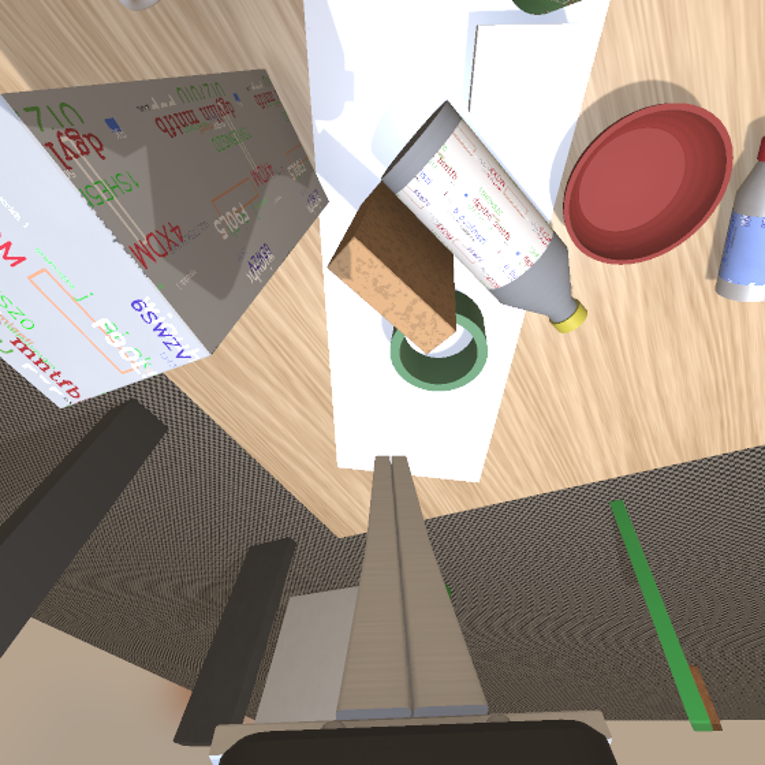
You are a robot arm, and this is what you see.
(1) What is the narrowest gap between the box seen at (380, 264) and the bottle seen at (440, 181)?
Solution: 9 millimeters
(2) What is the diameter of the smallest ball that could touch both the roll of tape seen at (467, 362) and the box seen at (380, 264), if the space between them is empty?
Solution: 16 millimeters
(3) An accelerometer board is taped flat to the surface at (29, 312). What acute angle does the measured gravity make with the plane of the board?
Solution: 90 deg
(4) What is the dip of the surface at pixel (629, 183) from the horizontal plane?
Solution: 0 deg
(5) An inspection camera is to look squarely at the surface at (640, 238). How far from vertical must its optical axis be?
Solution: 56 deg
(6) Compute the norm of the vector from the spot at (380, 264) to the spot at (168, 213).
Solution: 118 millimeters
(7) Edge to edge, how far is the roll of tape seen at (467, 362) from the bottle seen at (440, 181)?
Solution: 27 millimeters
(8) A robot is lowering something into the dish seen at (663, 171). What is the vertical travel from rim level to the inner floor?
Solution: 29 millimeters
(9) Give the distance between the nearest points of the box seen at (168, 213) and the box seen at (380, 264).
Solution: 29 millimeters
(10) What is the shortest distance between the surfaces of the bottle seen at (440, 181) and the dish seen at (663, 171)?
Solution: 5 millimeters
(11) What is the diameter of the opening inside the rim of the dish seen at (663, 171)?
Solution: 104 millimeters
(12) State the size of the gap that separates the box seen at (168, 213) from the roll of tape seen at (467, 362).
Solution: 118 millimeters
